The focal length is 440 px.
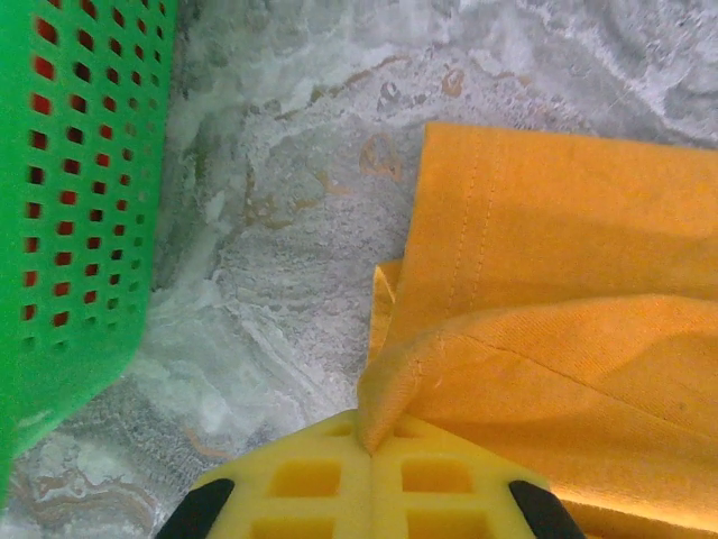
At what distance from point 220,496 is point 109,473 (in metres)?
0.144

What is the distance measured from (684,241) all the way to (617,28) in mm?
69

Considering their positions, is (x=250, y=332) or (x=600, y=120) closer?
(x=600, y=120)

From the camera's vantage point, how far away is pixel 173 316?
0.532 feet

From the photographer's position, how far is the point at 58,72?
9.3 centimetres

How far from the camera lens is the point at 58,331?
0.348ft

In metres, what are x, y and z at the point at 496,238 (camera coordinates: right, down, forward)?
(0.040, -0.009, 0.132)

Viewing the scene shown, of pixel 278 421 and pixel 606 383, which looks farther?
pixel 278 421

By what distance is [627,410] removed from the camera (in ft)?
0.395

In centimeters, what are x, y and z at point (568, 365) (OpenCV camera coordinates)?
(5.7, 2.7, 12.3)

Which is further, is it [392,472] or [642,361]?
[642,361]

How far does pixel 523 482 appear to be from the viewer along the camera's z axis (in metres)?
0.062

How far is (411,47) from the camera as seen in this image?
14.5 cm

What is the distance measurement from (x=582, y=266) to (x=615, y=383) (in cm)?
3.4

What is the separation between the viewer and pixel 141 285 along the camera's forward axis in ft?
0.484

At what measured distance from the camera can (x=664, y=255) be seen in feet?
0.418

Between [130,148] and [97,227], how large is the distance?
0.088ft
